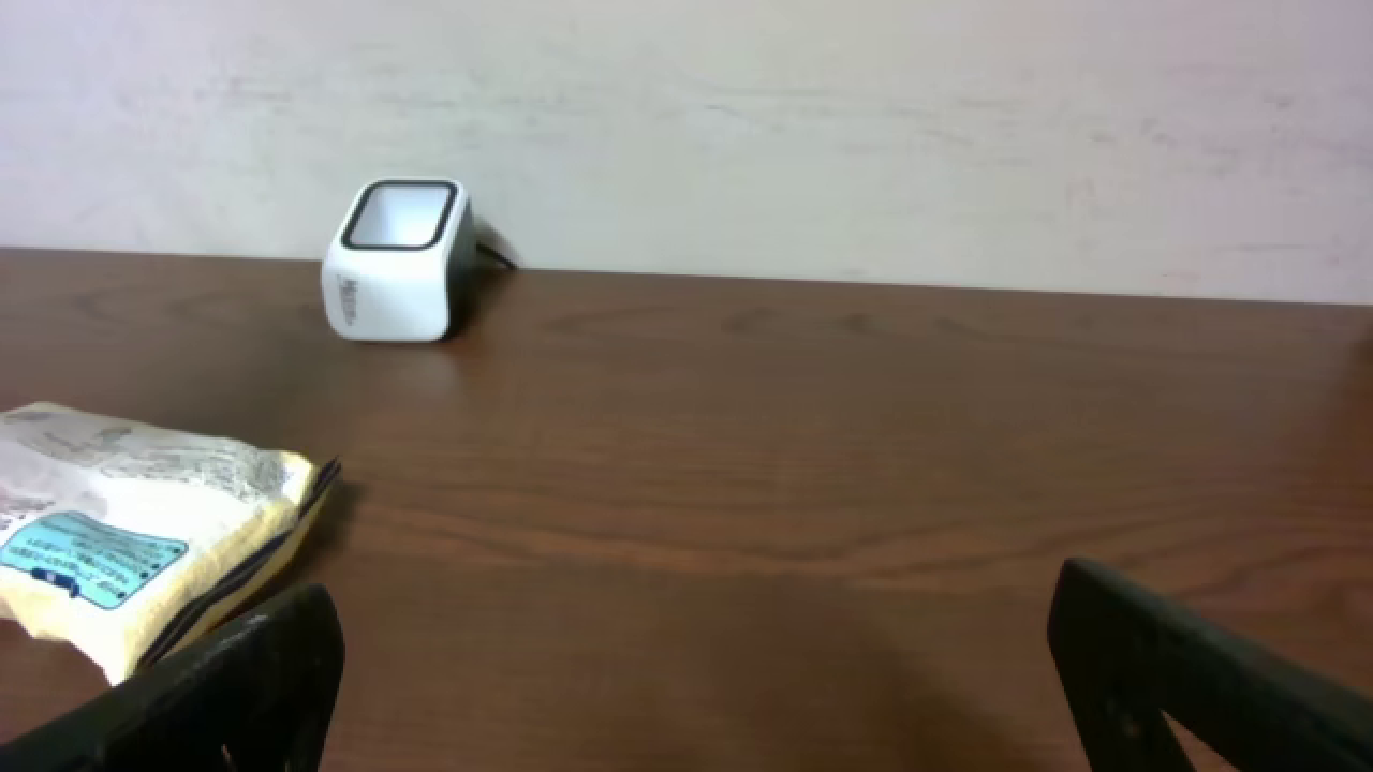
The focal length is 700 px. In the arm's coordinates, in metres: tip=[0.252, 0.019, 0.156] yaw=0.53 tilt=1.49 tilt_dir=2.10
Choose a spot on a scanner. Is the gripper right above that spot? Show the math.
Scanner: pixel (397, 258)
Spot straight below the gripper: below the image
Error right in the image: about -0.191 m
Error up in the image: about 0.384 m
Image right, in the arm's axes = (cos(yaw), sin(yaw)) = (cos(0.53), sin(0.53)) = (0.863, 0.506)
Image up, in the arm's axes = (-sin(yaw), cos(yaw)) = (-0.506, 0.863)
Move = error right * image right + error up * image up = -0.191 * (0.863, 0.506) + 0.384 * (-0.506, 0.863) = (-0.359, 0.235) m
Goal = tip + move = (0.252, 0.019) + (-0.359, 0.235) = (-0.107, 0.254) m
Length of the move = sqrt((-0.359)^2 + 0.235^2) = 0.429 m
Lined up (within 0.02 m)? 0.429 >= 0.02, so no
